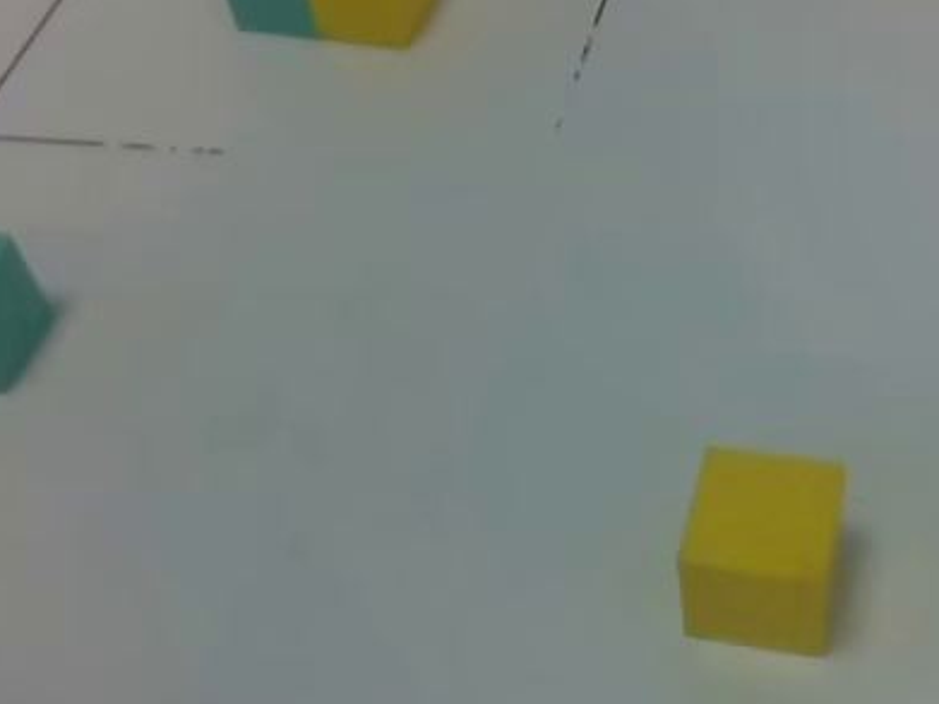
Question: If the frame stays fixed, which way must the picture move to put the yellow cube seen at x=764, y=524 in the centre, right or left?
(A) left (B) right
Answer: A

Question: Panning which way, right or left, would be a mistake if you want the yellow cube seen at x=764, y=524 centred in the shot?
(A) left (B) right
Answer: A

